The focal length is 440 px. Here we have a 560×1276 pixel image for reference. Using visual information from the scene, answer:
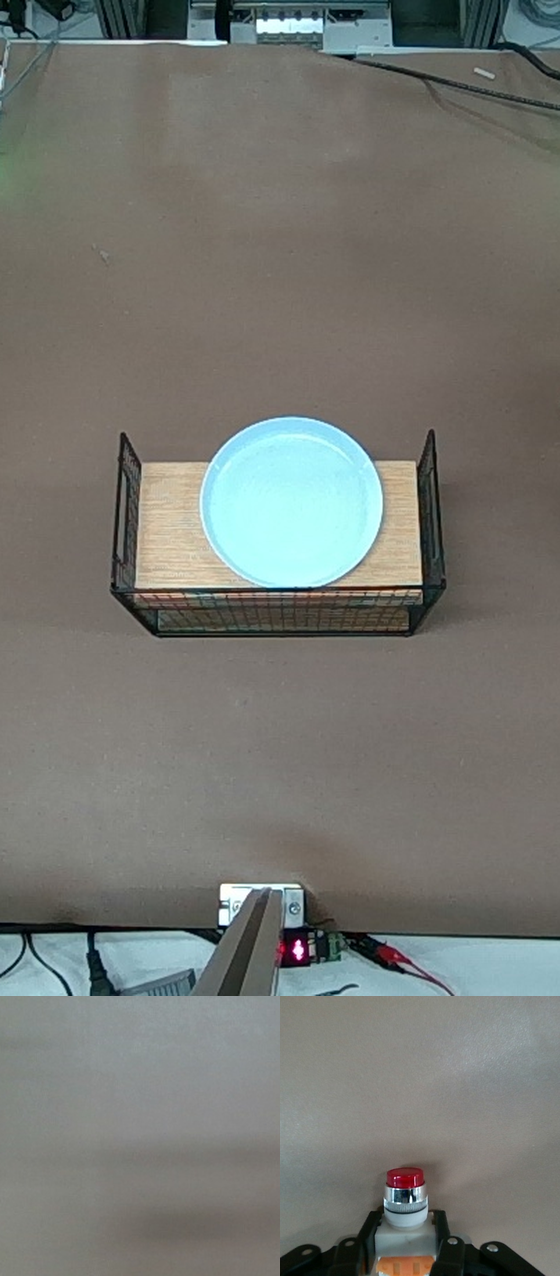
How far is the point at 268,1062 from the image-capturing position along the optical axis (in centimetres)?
51.8

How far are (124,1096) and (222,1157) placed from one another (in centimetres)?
14.2

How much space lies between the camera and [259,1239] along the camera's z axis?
54.7 cm

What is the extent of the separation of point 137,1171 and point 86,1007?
0.20 m

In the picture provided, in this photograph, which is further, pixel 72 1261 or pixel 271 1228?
pixel 72 1261

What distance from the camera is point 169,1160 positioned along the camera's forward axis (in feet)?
1.79

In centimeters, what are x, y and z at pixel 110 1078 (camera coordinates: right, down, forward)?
(-3.4, -6.8, 54.1)

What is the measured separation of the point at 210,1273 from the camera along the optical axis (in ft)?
1.84

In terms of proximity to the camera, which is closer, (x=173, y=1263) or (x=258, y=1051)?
(x=258, y=1051)

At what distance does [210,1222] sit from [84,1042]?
0.27m

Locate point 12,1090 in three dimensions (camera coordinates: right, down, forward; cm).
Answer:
(-15.3, -5.4, 55.7)

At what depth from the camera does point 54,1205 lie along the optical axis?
57.1 cm

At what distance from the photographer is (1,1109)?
0.56 meters

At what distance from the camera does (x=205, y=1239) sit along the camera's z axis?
1.821 ft

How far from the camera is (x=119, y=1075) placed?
1.770ft

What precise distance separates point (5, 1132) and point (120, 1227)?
18.7 cm

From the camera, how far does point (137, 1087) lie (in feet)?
1.77

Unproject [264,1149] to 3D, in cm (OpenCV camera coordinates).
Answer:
(15.6, 1.7, 53.2)

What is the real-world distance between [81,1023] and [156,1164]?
0.19 m

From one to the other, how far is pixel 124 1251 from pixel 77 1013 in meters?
0.30
